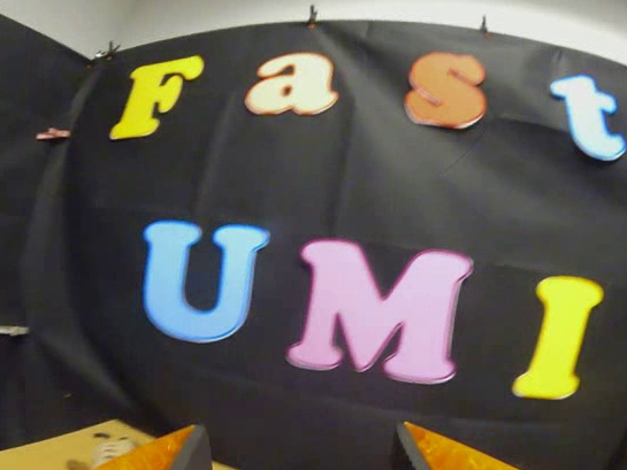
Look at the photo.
Question: distance camera the point at (90, 221)
1: 1844 millimetres 2: 1015 millimetres
Answer: 2

Question: What depth does the camera see the point at (168, 353) at?
1: 5975 millimetres 2: 3121 millimetres 3: 852 millimetres 4: 1630 millimetres
Answer: 3

Question: Which is closer to the camera if you compare the point at (188, 13) and the point at (450, 208)?
1: the point at (188, 13) 2: the point at (450, 208)
Answer: 2

Question: Can you measure the point at (413, 124) to the point at (90, 221)?
1: 958 millimetres 2: 3126 millimetres 3: 1731 millimetres
Answer: 1

